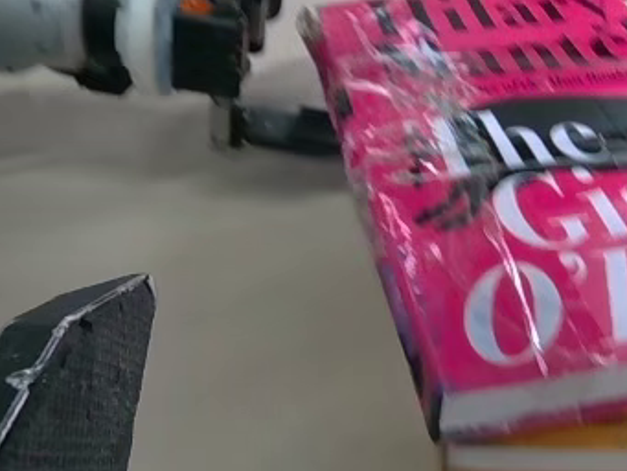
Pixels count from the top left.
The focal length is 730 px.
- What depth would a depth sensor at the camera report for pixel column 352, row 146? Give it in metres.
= 0.275
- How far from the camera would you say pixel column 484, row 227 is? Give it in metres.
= 0.233
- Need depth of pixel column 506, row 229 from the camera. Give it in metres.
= 0.232
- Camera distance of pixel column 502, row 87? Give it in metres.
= 0.289
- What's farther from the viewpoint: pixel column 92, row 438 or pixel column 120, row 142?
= pixel column 120, row 142
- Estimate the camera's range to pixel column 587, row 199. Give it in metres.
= 0.239
